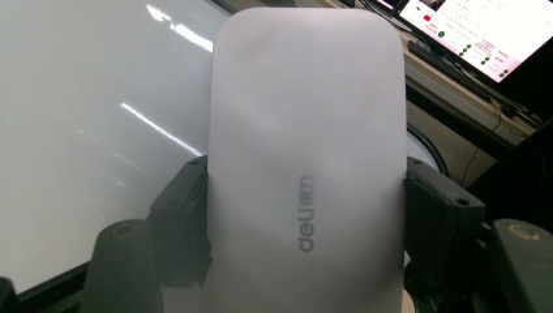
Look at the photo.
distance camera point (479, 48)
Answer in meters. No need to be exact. Looks like 1.30 meters.
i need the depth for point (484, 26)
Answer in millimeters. Roughly 1253 millimeters.
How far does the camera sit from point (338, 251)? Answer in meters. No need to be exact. About 0.08 meters.
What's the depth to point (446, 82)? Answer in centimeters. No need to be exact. I'd estimate 121 centimeters.
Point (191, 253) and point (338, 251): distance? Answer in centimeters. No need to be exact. 4 centimeters or so.
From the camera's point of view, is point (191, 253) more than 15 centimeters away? Nope.
